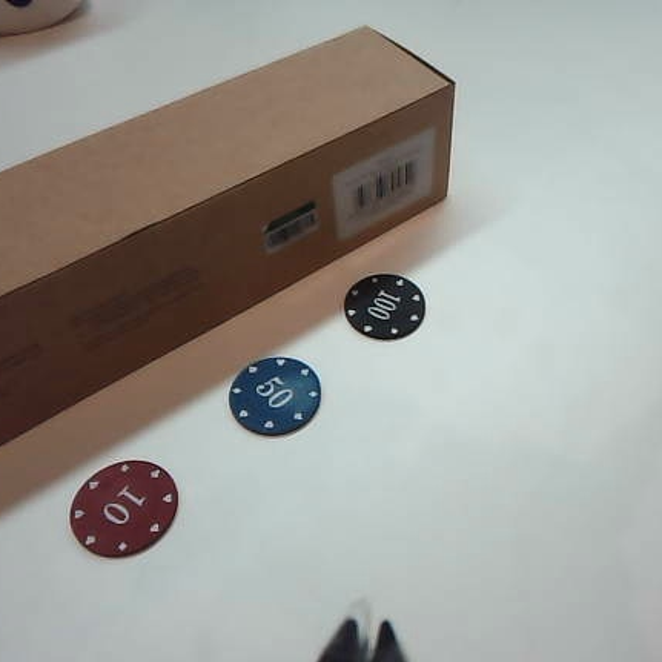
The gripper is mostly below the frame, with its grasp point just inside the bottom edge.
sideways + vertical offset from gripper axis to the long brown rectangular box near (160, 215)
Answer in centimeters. 9.6 centimeters left and 0.2 centimeters up in the tool frame.
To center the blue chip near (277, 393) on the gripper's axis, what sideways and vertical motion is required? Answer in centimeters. Aligning the claw with the blue chip near (277, 393) in the gripper frame takes 5.9 centimeters left and 7.5 centimeters down.
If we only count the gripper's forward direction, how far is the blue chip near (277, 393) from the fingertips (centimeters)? The blue chip near (277, 393) is 19.2 centimeters ahead.
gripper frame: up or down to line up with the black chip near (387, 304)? To aim directly at the black chip near (387, 304), the end effector must shift, in its own frame, down.
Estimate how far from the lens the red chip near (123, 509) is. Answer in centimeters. Around 26.6 centimeters.
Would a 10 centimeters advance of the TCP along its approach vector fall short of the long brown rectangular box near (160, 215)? yes
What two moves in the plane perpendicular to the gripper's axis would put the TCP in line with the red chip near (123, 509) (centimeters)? The in-plane displacement from the gripper axis to the red chip near (123, 509) amounts to 11.0 centimeters left and 9.6 centimeters down.
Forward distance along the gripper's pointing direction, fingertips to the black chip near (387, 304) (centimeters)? Roughly 24.1 centimeters.
